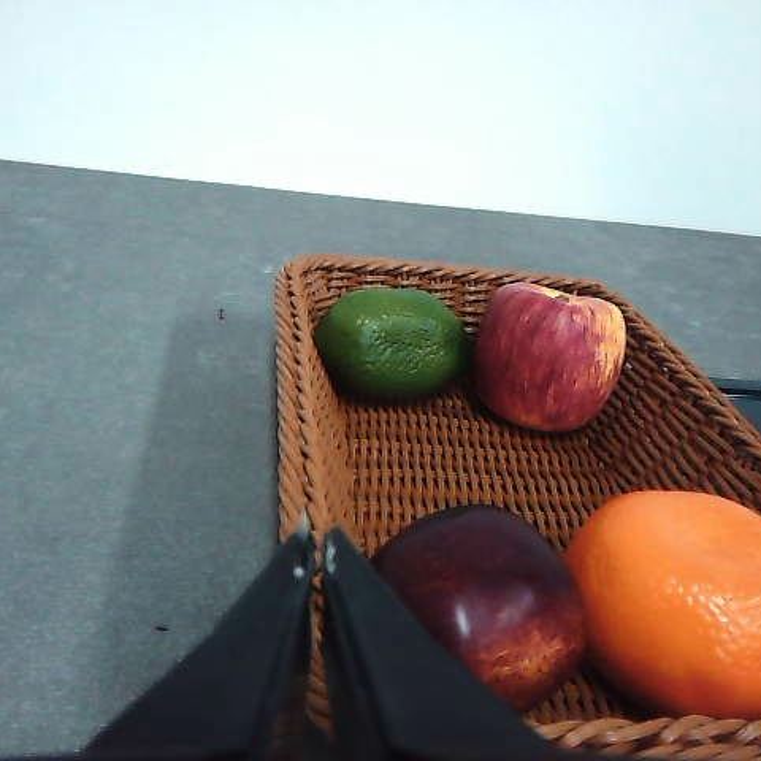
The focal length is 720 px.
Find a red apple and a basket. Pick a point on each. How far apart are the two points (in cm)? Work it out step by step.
Red apple: pixel (550, 347), depth ≈ 33.4 cm
Basket: pixel (363, 468), depth ≈ 32.6 cm
Gap in the image plane ≈ 10.3 cm
Depth gap = 33.4 − 32.6 = 0.8 cm
Straight-line distance = √(gap in the image plane² + depth gap²) = √(10.3² + 0.8²) = 10.3 cm
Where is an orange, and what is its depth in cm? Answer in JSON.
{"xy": [695, 587], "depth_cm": 20.9}
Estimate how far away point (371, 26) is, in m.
0.64
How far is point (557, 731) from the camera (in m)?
0.17
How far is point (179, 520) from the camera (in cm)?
30.1
